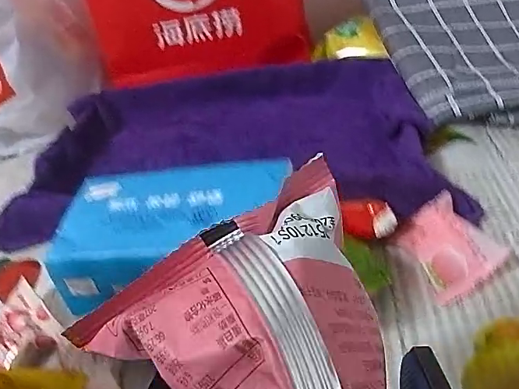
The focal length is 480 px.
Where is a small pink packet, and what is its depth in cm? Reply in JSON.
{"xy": [451, 253], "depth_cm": 28.6}
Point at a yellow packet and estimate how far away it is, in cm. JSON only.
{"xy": [350, 39], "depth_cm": 49.4}
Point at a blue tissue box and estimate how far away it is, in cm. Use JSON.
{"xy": [167, 226], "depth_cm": 27.4}
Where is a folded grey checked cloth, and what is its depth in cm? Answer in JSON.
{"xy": [517, 39], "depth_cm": 46.0}
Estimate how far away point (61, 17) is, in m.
0.47
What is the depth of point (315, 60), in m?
0.48
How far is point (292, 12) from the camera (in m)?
0.46
